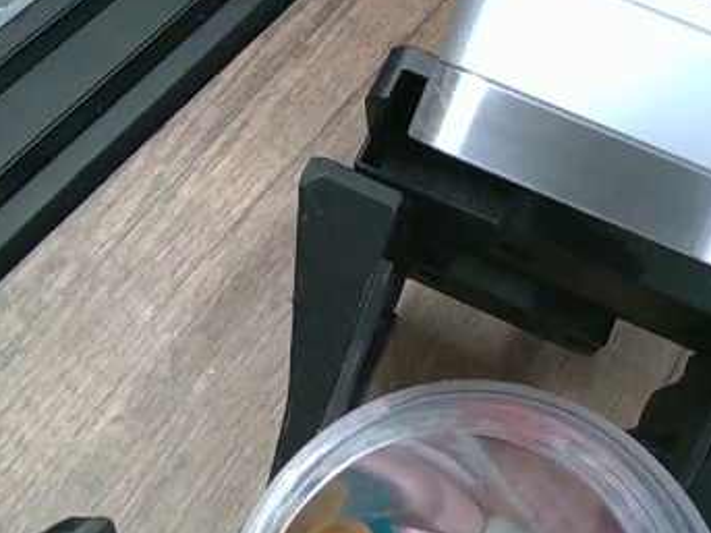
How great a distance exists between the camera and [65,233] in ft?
0.81

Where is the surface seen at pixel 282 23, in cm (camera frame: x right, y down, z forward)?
(-2.5, -8.6, 29.1)

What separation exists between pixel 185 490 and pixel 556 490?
0.11 metres

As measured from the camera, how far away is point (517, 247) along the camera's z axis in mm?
155

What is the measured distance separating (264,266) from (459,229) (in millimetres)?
102

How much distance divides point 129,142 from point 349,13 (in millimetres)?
93

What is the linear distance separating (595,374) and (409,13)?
150 mm

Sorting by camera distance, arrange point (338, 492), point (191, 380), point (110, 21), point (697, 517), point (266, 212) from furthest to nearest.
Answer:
1. point (110, 21)
2. point (266, 212)
3. point (191, 380)
4. point (338, 492)
5. point (697, 517)

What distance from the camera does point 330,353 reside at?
0.15 metres

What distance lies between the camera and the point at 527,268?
16.1cm

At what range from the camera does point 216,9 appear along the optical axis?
11.70 inches

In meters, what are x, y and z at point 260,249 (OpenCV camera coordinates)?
(-0.029, -0.005, 0.251)

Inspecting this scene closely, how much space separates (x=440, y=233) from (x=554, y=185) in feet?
0.14

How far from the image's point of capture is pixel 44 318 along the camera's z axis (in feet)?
0.77

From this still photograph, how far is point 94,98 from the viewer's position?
10.59 inches

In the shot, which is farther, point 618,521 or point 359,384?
point 359,384

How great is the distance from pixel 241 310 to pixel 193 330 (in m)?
0.01

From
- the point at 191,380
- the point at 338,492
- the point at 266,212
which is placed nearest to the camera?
the point at 338,492

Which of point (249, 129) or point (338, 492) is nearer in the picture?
point (338, 492)

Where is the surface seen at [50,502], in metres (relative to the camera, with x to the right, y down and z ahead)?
(-0.078, 0.061, 0.213)

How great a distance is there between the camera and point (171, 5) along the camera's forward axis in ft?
0.94

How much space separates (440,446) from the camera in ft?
0.50

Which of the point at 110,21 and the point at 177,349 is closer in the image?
the point at 177,349
